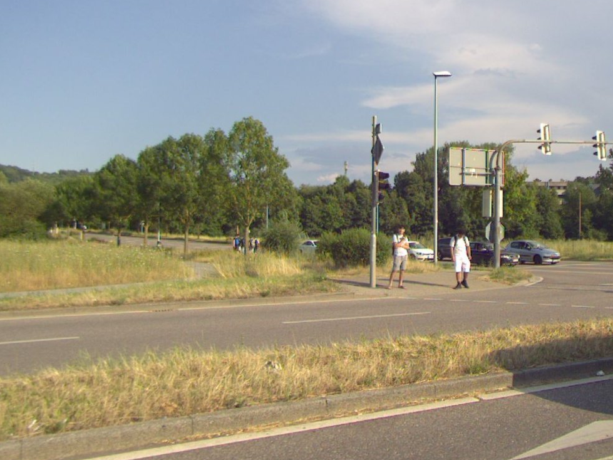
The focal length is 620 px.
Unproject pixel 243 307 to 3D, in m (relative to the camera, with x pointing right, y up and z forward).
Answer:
(-1.19, -1.45, 12.37)

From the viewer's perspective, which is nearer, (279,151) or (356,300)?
(356,300)

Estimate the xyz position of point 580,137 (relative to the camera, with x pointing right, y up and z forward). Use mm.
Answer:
(12734, 4131, 27151)

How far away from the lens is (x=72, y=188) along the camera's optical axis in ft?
261

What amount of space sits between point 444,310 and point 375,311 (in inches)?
49.6

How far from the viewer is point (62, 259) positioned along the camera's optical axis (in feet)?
74.8

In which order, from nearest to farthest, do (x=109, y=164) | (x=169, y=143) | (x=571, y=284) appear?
1. (x=571, y=284)
2. (x=169, y=143)
3. (x=109, y=164)

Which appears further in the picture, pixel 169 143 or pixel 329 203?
pixel 329 203

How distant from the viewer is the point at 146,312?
38.7ft

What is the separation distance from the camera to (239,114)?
129 ft

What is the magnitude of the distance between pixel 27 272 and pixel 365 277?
1042cm

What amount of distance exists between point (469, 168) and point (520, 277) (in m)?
7.65

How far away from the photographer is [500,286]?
53.2 feet

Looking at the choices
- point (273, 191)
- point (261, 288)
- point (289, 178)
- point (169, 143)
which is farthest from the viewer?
point (169, 143)

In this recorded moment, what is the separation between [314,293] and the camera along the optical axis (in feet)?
47.7

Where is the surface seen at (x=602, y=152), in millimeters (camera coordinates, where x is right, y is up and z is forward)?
(14027, 3538, 27678)

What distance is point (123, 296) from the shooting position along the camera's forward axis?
1309 centimetres

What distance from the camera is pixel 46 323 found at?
10.7 metres

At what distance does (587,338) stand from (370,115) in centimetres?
1119

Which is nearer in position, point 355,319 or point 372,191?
point 355,319

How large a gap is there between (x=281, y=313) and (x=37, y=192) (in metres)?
79.7

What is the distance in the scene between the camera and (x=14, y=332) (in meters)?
9.75

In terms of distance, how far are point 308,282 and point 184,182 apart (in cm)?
3176
